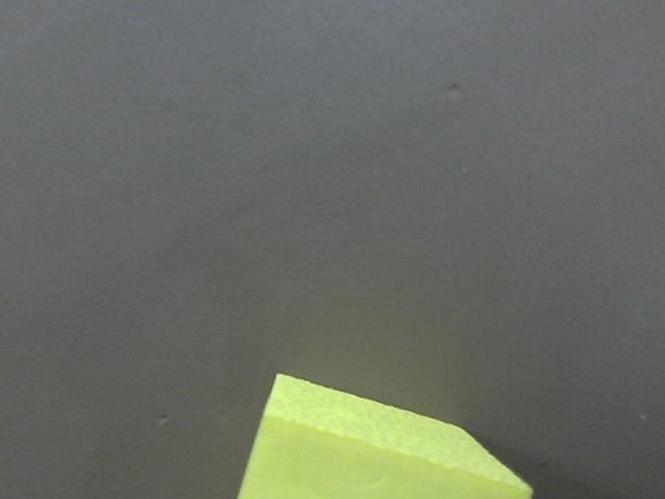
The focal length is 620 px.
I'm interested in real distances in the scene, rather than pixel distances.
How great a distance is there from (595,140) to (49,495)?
202mm

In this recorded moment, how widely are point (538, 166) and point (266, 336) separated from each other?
101mm

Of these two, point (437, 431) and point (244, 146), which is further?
point (244, 146)

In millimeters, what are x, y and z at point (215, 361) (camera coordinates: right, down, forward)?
(-36, 35, 189)

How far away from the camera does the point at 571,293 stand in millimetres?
195

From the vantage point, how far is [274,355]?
19.0 centimetres

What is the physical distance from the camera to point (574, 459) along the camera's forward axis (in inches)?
7.50

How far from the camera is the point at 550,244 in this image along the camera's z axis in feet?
0.64

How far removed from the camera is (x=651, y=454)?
0.19 metres

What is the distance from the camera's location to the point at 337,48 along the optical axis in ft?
0.65

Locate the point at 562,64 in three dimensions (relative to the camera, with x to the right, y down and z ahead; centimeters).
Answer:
(7.4, -5.9, 20.1)

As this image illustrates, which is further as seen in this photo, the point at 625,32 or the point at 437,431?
the point at 625,32

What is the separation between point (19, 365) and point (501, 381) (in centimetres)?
14.8

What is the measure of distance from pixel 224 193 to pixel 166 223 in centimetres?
2.0

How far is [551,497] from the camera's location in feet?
0.62

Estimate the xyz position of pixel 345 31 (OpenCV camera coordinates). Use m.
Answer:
(0.004, -0.070, 0.199)

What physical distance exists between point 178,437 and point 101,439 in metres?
0.02

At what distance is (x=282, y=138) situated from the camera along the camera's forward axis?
195 millimetres

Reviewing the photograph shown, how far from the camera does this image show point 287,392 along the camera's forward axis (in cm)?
16.3

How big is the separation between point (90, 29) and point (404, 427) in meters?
0.15

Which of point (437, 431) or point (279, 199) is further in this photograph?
point (279, 199)
